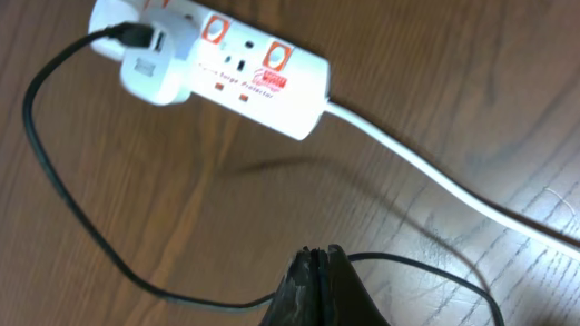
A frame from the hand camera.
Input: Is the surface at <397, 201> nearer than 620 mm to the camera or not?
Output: Yes
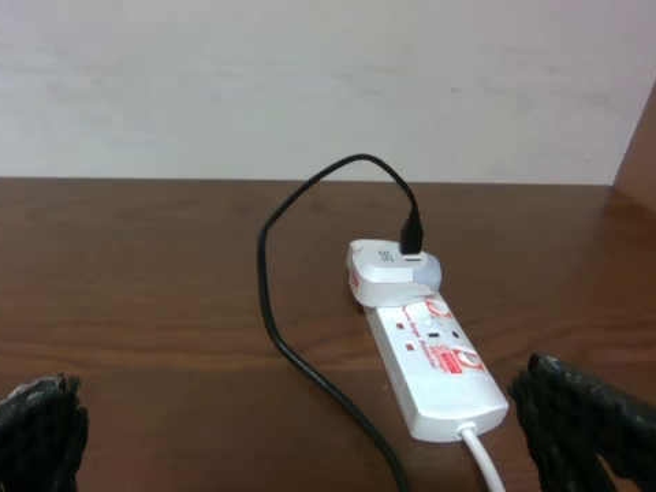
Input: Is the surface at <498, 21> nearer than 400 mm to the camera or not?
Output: No
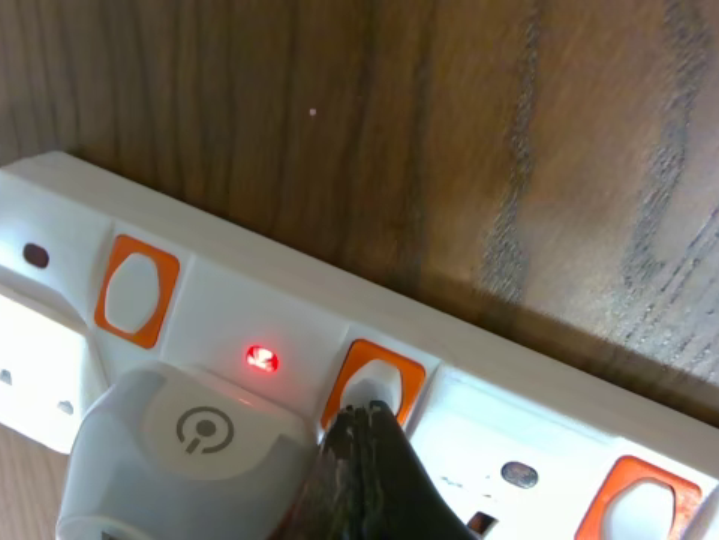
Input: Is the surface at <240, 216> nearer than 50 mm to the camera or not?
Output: No
